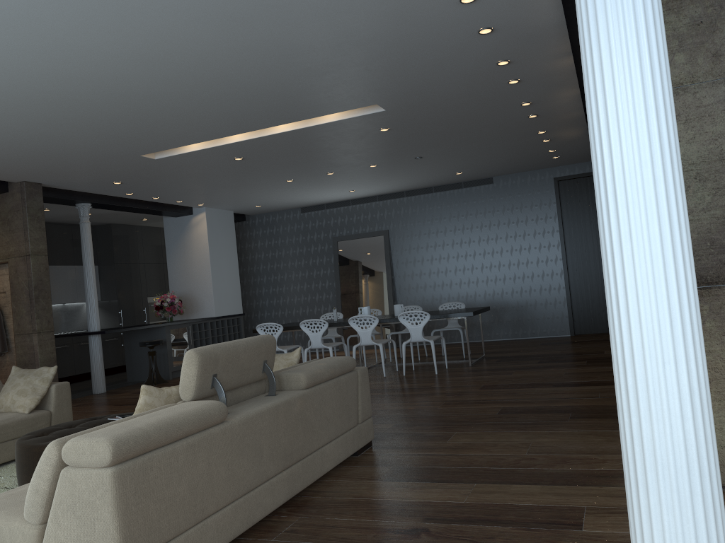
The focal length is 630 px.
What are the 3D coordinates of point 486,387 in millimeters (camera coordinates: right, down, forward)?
(1314, 1231, 6676)

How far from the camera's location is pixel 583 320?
1104cm

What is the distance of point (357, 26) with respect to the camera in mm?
4399

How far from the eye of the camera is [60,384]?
5.67 metres

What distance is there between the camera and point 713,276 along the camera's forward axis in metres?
3.08

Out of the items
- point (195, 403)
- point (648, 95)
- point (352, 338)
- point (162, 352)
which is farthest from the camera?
point (352, 338)

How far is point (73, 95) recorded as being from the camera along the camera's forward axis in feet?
17.0

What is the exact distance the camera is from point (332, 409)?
4.04m

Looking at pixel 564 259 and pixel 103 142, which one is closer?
pixel 103 142

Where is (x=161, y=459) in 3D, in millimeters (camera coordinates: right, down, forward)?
(-812, 764, 2541)

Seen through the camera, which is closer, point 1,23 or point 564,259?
point 1,23

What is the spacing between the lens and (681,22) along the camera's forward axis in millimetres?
3126

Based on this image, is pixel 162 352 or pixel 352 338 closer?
pixel 162 352

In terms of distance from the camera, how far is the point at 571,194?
36.4ft

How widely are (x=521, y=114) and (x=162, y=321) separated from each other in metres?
9.34

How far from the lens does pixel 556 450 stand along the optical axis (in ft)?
13.3

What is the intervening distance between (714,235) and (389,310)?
9163 millimetres

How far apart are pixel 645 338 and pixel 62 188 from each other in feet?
29.6

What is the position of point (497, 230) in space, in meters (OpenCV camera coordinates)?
(2.47, -0.76, 11.49)

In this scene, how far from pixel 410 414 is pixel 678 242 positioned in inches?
181

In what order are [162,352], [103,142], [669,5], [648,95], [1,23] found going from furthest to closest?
[162,352]
[103,142]
[1,23]
[669,5]
[648,95]

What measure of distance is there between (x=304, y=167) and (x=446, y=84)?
3.52 metres

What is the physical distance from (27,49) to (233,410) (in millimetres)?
2896
